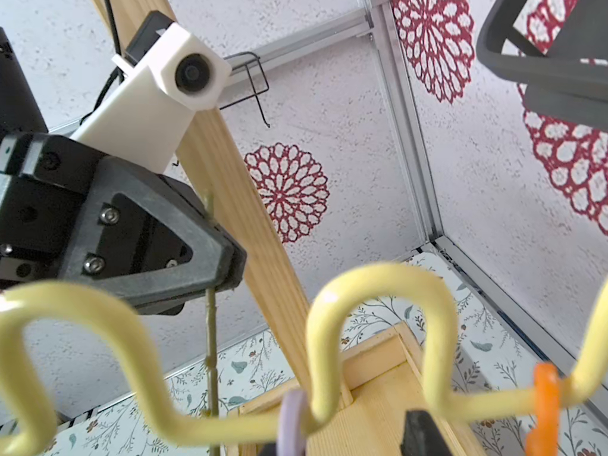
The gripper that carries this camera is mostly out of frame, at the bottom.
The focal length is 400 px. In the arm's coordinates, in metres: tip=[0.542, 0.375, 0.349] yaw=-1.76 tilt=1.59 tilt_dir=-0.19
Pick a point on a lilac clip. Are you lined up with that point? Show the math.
Lilac clip: at (292, 445)
Where the gripper would land if it went straight down: below the image
Gap right in the image ≈ -0.006 m
Gap up in the image ≈ -0.015 m (measured in the arm's xy plane; from this camera angle, the point appears above the landing spot)
Image right, in the arm's axes = (cos(yaw), sin(yaw)) = (cos(-1.76), sin(-1.76)) = (-0.188, -0.982)
Image up, in the arm's axes = (-sin(yaw), cos(yaw)) = (0.982, -0.188)
Move = gap right · image right + gap up · image up = -0.006 · (-0.188, -0.982) + (-0.015) · (0.982, -0.188) = (-0.014, 0.009) m
Target = tip + move = (0.542, 0.375) + (-0.014, 0.009) = (0.528, 0.384) m
Length of the move = √((-0.014)² + 0.009²) = 0.017 m
Lined up (within 0.02 m)? 0.017 < 0.02, so yes
